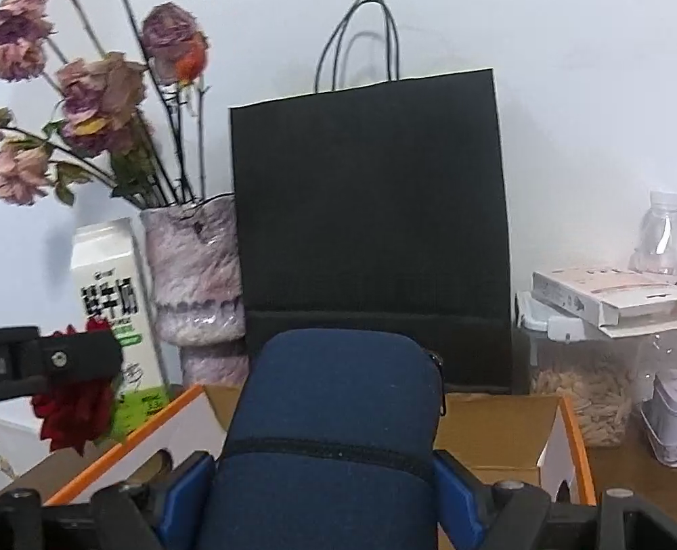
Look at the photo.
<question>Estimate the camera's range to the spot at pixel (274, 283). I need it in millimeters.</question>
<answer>Looks like 469 mm.</answer>
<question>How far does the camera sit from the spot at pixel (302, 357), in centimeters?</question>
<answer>Approximately 15.5 cm.</answer>
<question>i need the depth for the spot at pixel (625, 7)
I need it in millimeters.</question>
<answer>It's 395 mm away.</answer>
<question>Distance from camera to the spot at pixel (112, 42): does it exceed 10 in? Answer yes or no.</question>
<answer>yes</answer>
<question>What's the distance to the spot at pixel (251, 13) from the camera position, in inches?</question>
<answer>Close to 20.9 in.</answer>
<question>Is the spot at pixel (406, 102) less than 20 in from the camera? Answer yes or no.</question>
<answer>yes</answer>
